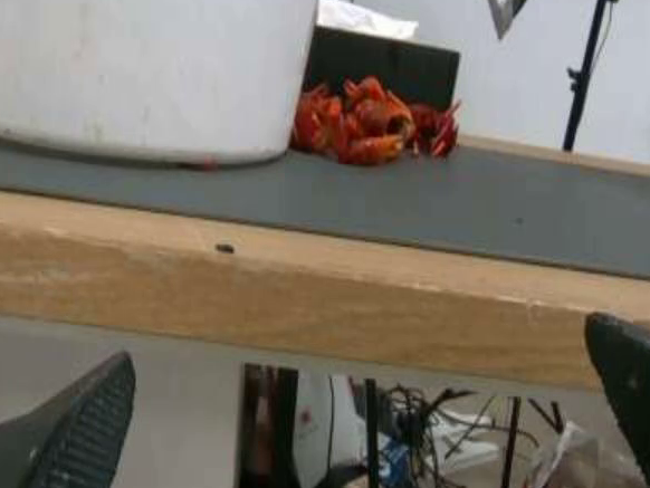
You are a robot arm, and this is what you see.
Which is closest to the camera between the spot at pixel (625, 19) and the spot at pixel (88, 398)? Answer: The spot at pixel (88, 398).
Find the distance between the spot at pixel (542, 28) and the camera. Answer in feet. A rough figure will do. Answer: Roughly 9 ft.
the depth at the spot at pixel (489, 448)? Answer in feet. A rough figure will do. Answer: Roughly 5 ft.
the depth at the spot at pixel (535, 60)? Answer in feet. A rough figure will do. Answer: Roughly 9 ft.
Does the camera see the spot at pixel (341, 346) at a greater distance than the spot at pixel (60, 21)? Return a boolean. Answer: False
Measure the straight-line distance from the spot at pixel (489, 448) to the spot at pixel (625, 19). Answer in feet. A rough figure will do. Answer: Roughly 6 ft.
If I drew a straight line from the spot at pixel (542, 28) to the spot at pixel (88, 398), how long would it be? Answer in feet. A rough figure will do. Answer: Roughly 10 ft.
